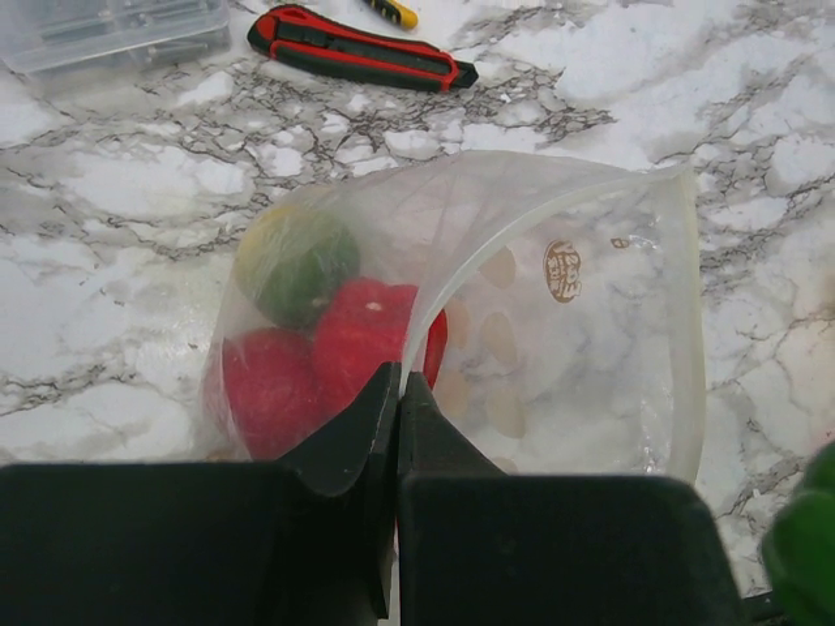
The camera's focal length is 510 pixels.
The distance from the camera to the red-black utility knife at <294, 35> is 344 mm.
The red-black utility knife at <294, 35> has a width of 33 mm.
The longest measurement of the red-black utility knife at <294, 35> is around 153 mm.
